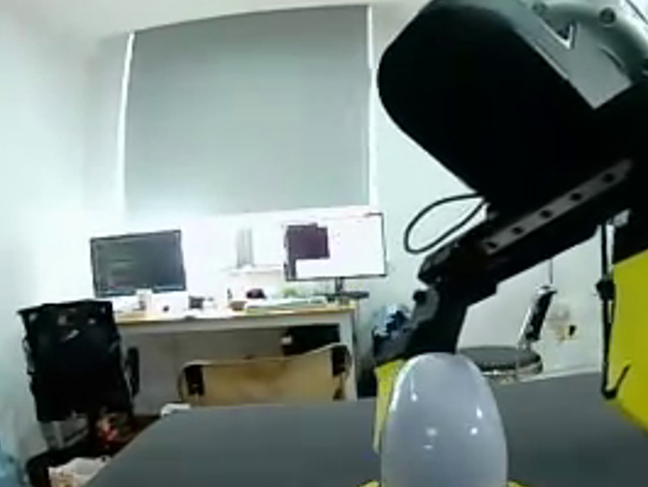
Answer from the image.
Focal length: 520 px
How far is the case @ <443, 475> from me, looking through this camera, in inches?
Approx. 3.5 in
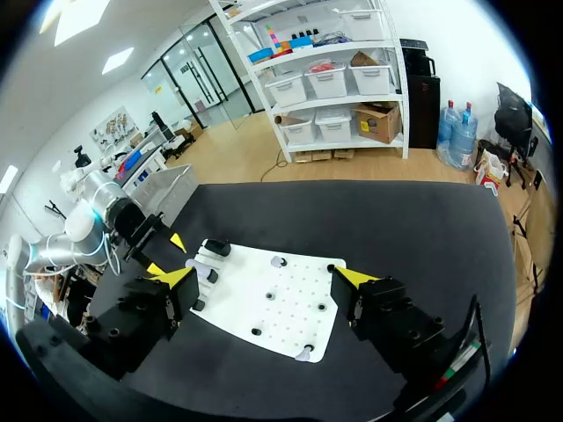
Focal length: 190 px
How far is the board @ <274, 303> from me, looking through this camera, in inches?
Approx. 9.9 in
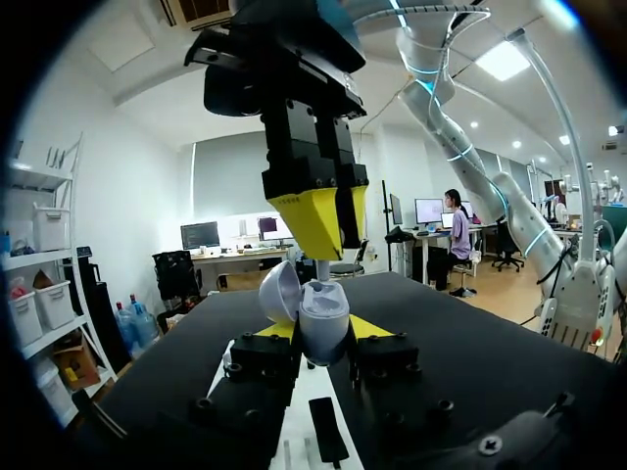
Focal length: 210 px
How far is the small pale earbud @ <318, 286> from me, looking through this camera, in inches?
Approx. 4.2 in
